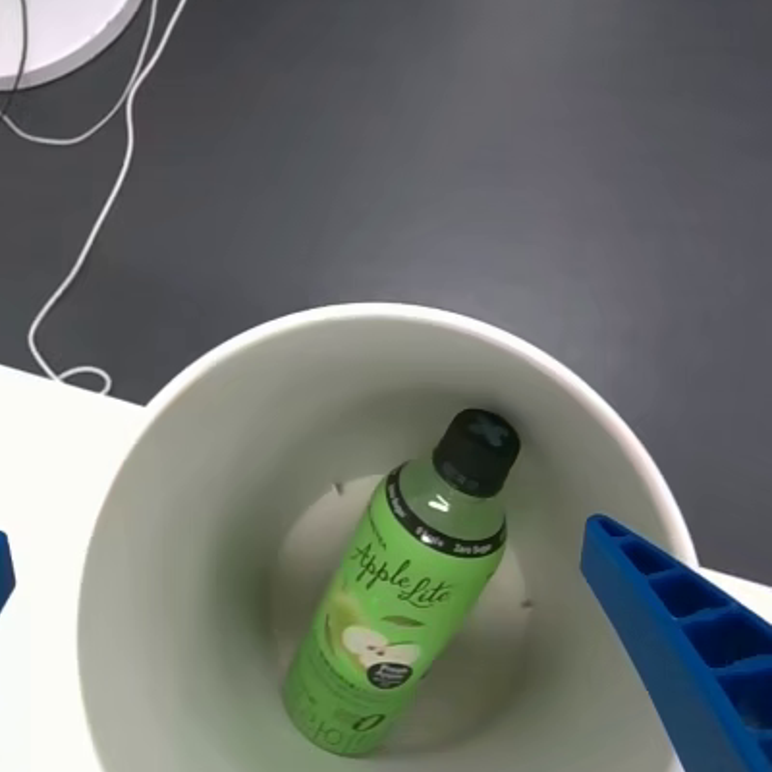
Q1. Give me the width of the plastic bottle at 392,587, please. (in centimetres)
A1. 6.0 centimetres.

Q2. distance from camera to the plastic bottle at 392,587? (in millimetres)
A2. 324 millimetres.

